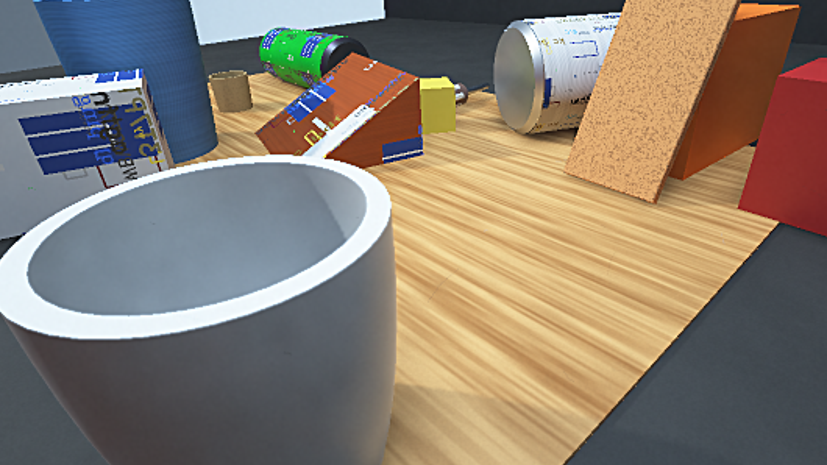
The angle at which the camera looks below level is 29 deg.
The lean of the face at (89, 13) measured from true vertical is 2 deg.
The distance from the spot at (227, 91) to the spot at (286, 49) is 85mm.
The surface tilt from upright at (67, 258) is 1 deg.
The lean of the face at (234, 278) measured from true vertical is 5 deg.
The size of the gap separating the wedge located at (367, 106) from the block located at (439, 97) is 12mm.
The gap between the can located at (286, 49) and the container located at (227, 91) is 48mm.
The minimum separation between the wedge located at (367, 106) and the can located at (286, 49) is 49mm.
